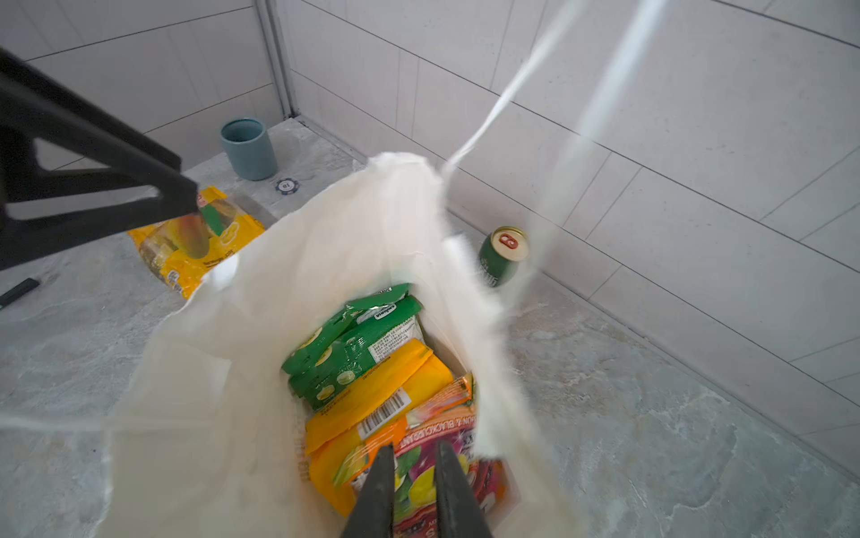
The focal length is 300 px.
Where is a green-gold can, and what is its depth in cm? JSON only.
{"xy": [503, 253], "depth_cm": 36.8}
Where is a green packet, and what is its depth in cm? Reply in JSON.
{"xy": [365, 346], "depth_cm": 28.2}
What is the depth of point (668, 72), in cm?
29.4
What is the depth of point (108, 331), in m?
0.39
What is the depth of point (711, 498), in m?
0.35
